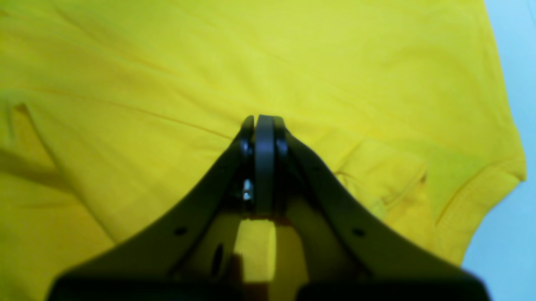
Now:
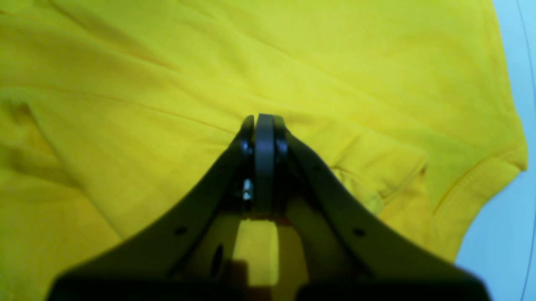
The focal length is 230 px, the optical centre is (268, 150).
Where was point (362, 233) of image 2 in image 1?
on the gripper
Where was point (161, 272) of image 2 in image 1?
on the gripper
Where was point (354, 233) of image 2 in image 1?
on the gripper
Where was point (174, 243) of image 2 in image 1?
on the gripper
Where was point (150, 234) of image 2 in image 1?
on the gripper
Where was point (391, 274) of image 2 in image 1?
on the gripper
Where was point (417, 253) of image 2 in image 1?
on the gripper
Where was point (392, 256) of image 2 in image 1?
on the gripper
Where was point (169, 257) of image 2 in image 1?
on the gripper
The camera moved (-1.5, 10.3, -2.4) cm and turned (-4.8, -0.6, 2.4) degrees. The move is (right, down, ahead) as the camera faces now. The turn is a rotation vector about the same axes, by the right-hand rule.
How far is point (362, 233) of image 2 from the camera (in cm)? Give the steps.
In image 1: it moves with the camera, so can't triangulate
Estimated depth ~ 5.7 cm
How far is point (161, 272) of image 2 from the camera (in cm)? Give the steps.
In image 1: it moves with the camera, so can't triangulate
Estimated depth ~ 4.6 cm
